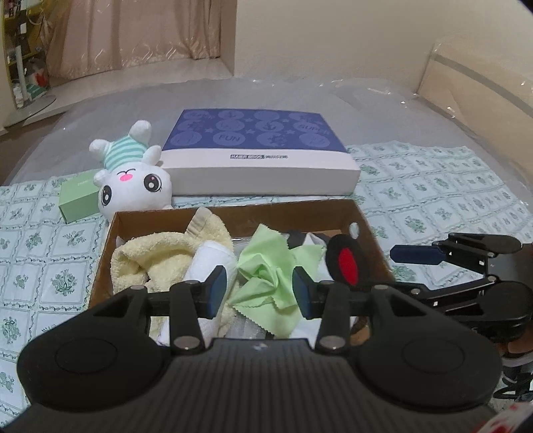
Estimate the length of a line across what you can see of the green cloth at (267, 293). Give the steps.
Physical size ≈ 9.0 cm
Opposite edges: (257, 324), (286, 242)
Size in the image = √((286 − 257)² + (324 − 242)²) = 87 px
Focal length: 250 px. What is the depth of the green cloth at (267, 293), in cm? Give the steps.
Depth = focal length × physical size ÷ size in the image = 250 × 9.0 ÷ 87 = 25.9 cm
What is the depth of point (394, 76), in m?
1.19
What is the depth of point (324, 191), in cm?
43.1
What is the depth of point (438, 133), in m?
0.79
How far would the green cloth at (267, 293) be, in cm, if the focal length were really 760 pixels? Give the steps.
Depth = focal length × physical size ÷ size in the image = 760 × 9.0 ÷ 87 = 78.6 cm
